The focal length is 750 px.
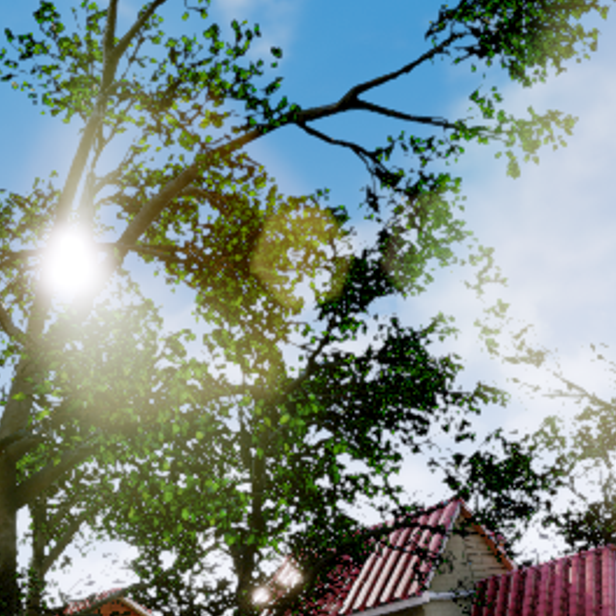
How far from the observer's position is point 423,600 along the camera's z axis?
77.8 ft

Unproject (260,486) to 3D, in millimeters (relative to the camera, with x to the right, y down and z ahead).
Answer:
(-1072, 4372, 19230)

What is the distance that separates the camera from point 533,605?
24680 millimetres

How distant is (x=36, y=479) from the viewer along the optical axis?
748 inches

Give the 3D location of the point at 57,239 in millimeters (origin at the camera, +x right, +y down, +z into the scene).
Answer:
(-6375, -1881, 19875)

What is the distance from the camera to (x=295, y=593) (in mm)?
18745

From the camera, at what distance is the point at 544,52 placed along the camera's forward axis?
73.7 feet

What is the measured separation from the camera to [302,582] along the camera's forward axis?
58.6ft

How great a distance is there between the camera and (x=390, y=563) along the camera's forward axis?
26514 millimetres

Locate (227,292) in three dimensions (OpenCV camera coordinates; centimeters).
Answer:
(-210, -51, 2088)

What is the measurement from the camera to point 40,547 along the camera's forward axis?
3020cm

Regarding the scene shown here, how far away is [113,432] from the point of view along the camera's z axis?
14194 mm
